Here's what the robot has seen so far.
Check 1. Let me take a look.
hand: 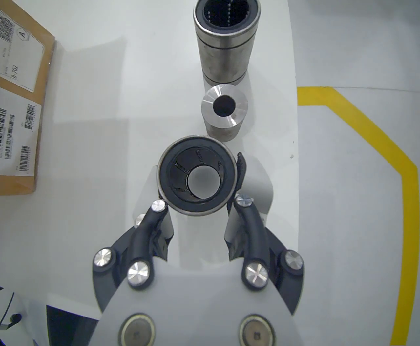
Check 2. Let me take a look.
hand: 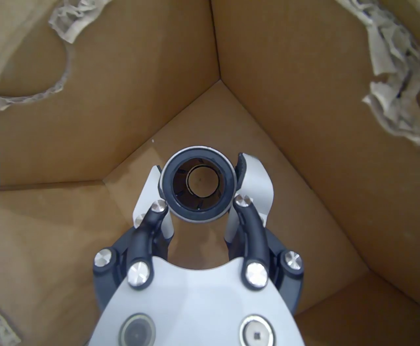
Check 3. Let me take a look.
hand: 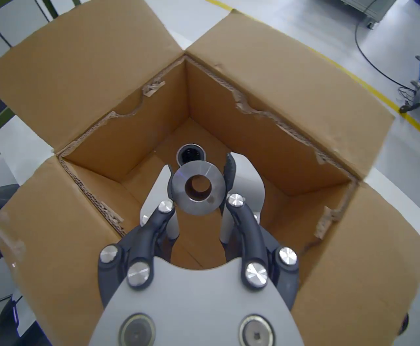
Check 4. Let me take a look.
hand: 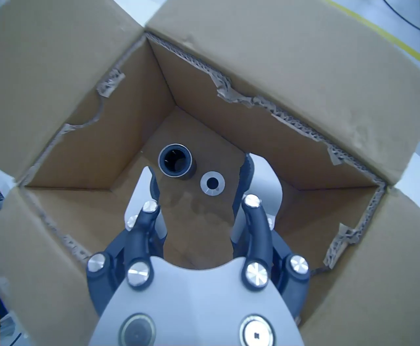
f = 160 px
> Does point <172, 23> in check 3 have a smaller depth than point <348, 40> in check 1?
No
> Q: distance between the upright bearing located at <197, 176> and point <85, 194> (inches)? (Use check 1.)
5.6
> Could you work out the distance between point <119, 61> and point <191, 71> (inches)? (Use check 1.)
3.9
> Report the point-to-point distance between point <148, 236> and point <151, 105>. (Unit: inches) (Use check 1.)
6.3
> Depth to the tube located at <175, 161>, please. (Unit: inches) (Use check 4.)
10.6
